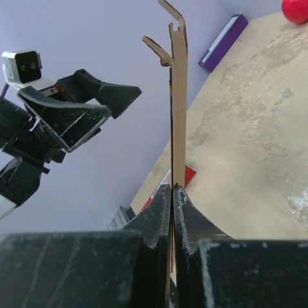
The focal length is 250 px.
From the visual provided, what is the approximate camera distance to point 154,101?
0.81m

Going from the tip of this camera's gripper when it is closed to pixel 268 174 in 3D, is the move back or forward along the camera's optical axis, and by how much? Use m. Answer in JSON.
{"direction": "forward", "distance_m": 0.295}

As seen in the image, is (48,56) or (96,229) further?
(96,229)

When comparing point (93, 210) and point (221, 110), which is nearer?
point (221, 110)

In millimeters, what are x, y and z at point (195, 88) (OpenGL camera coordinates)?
(140, 218, -831)

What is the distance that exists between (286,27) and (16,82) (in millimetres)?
603

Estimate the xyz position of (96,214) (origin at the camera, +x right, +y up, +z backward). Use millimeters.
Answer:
(-193, -203, -860)

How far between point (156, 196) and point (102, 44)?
27.53 inches

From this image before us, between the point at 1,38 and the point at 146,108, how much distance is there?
410 millimetres

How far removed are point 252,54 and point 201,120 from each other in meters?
0.22

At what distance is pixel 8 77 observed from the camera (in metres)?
0.38

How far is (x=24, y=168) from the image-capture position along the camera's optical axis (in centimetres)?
41.8

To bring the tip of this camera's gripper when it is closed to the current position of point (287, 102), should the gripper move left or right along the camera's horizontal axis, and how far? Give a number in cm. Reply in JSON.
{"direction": "right", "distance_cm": 25.5}

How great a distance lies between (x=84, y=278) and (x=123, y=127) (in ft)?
2.58

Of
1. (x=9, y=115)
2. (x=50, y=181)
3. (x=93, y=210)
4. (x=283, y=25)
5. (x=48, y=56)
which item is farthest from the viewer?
(x=93, y=210)

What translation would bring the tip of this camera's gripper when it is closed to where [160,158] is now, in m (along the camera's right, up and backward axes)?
(0.012, 0.007, -0.670)

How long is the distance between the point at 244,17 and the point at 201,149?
0.45 meters

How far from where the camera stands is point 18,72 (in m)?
0.37

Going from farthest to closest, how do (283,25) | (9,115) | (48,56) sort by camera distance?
1. (48,56)
2. (283,25)
3. (9,115)

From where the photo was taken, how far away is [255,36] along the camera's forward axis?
27.28 inches

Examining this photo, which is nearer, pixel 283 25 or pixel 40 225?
pixel 283 25

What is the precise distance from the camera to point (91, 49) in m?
0.71

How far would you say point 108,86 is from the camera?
0.41 metres

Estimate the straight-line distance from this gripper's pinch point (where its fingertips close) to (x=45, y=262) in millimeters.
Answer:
119

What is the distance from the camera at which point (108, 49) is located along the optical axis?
0.73m

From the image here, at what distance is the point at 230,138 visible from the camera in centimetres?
57.7

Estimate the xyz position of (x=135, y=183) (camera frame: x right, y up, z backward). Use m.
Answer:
(-0.063, -0.102, -0.873)
